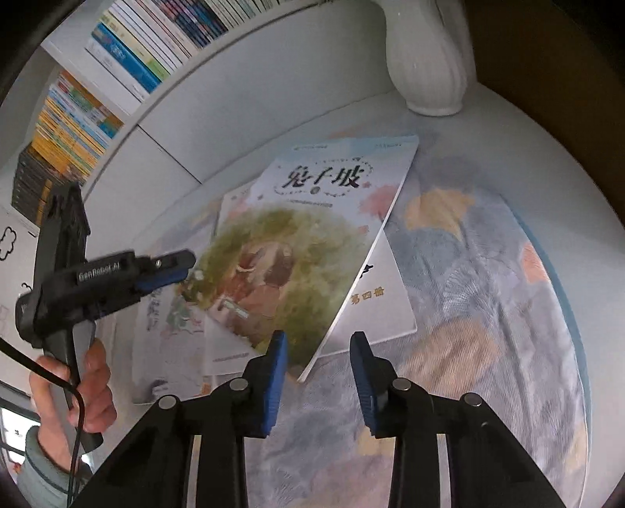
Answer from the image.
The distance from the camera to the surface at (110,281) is eleven centimetres.
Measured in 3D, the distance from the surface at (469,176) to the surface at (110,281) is twenty-seven centimetres.
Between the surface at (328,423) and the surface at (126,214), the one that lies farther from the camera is the surface at (126,214).
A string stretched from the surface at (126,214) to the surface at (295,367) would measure forty-eight centimetres.
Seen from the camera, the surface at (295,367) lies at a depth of fourteen centimetres.
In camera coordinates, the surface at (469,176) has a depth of fifteen centimetres.
